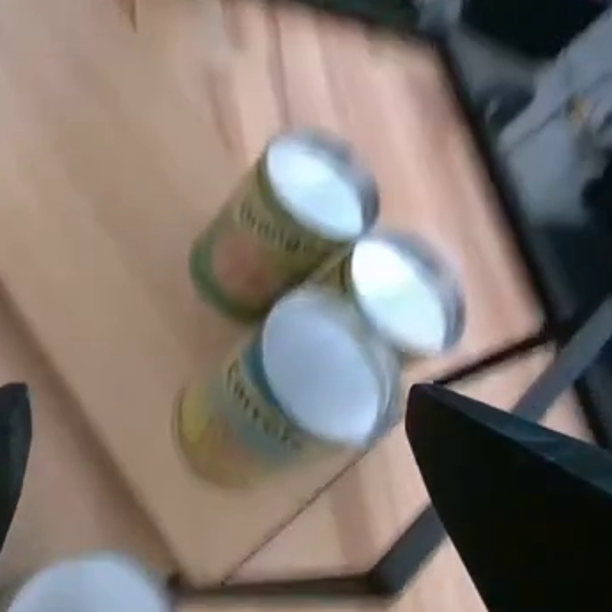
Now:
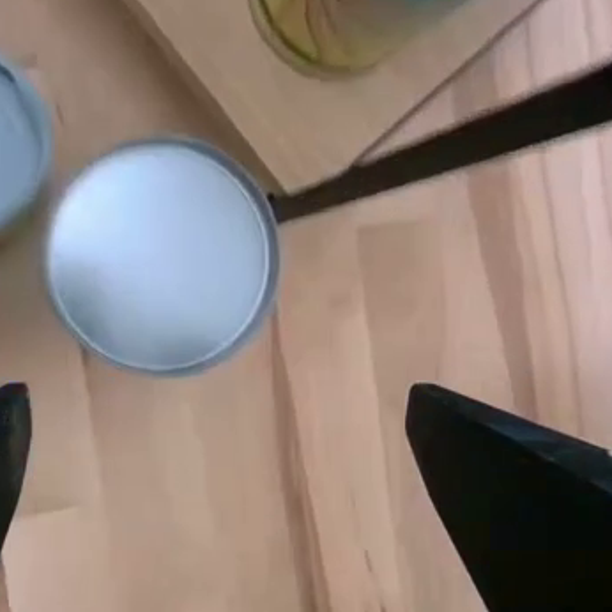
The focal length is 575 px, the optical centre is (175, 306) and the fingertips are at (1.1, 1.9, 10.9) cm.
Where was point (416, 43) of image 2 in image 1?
[291, 466]
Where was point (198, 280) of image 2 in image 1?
out of view
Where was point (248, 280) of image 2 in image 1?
out of view
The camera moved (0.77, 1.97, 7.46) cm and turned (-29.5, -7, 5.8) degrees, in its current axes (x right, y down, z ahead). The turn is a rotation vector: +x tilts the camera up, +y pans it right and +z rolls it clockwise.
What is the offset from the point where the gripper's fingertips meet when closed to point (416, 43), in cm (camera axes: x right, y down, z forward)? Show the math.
Same point in image 1: (291, 466)
Lens distortion: small
With the camera's turn undone = (291, 466) rotated by (29.5, 7, -5.8) degrees = (368, 147)
Disparity in y = 147 - 43 = 104 px
Pixels from centre = 147 - 306 = -159 px
Depth = (focal length · move down - pixels from centre · move ahead) / disparity = (575 · 1.97 - (-159) · 7.46) / 104 = (1132.75 - (-1186.14)) / 104 = 2318.89 / 104 = 22.3 cm
Right of the camera ≈ 9.5 cm
Down from the camera ≈ -10.3 cm
From the fingertips = (right, down, depth) - fingertips = (9.5, -10.3, 22.3) - (1.1, 1.9, 10.9) = (8.4, -12.2, 11.4) cm
Would closing now pinch that exact spot? no
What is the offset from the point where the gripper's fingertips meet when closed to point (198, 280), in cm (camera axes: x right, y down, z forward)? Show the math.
Same point in image 1: out of view, so can't triangulate
Depth ≈ 15.3 cm
Right of the camera = (x - centre x) · depth / focal length = (198 - 175) · 15.3 / 575 = 0.6 cm
Down from the camera = (y - centre y) · depth / focal length = (280 - 306) · 15.3 / 575 = -0.7 cm
From the fingertips = (right, down, depth) - fingertips = (0.6, -0.7, 15.3) - (1.1, 1.9, 10.9) = (-0.5, -2.6, 4.4) cm
Would closing now pinch that exact spot? no
